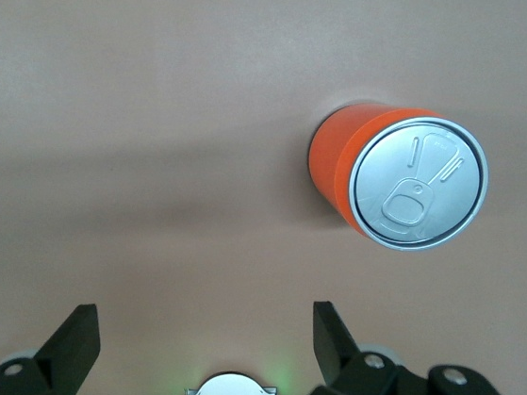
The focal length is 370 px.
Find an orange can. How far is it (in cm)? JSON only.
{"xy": [403, 171], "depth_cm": 46.2}
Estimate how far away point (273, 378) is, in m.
0.746
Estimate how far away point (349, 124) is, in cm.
52.5
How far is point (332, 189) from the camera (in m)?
0.513
